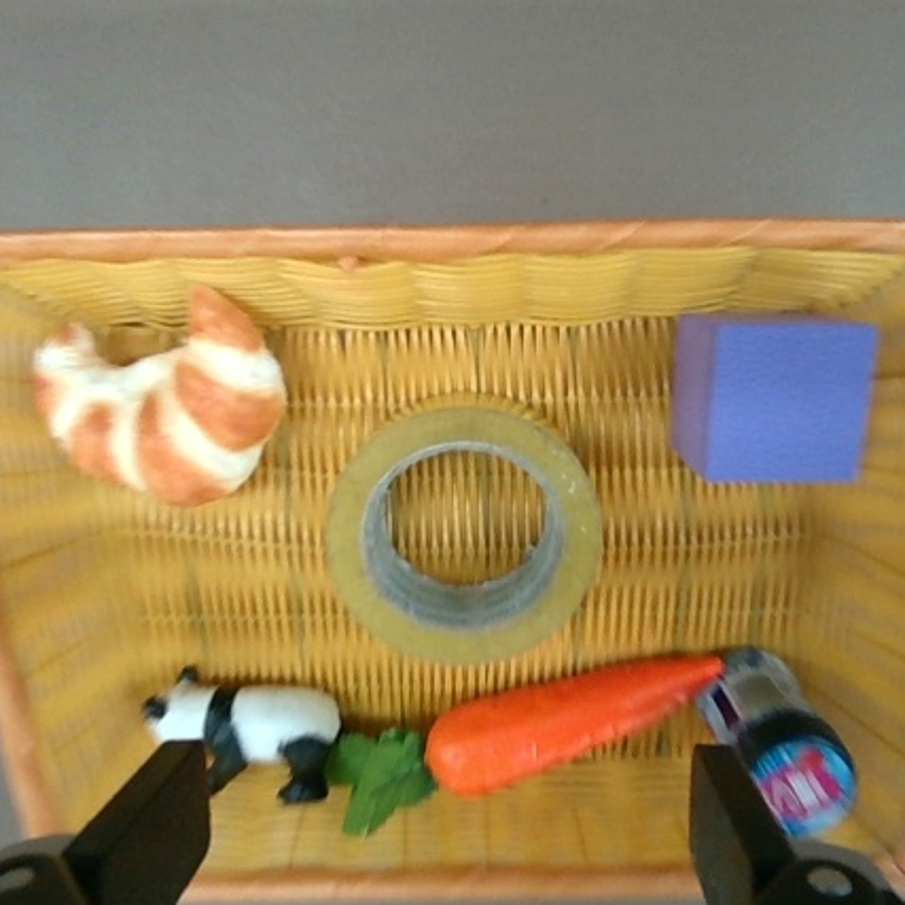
What gripper opening do I need for the tape? Use centimetres. Answer: Around 11.2 centimeters across.
How far is the tape from me, looking through this camera? Use centimetres. Answer: Close to 35.2 centimeters.
Compared to 20 centimeters, is the block wider? Yes or no? Answer: no
